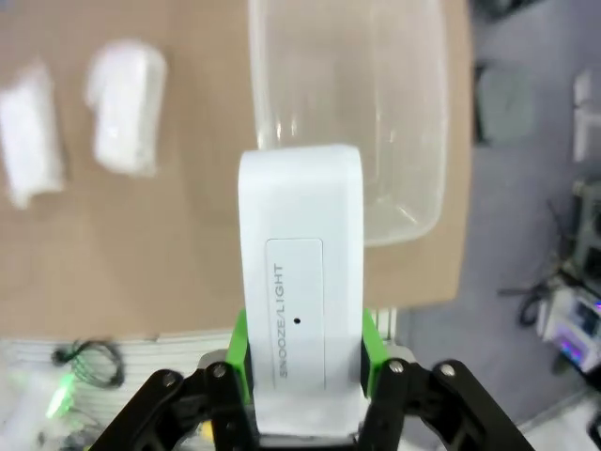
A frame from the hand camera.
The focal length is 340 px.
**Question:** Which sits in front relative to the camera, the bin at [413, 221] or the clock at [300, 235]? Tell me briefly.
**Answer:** The clock is closer.

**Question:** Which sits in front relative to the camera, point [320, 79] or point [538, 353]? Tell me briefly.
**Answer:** Point [320, 79] is closer.

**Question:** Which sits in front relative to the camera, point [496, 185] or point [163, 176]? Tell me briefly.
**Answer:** Point [163, 176] is closer.

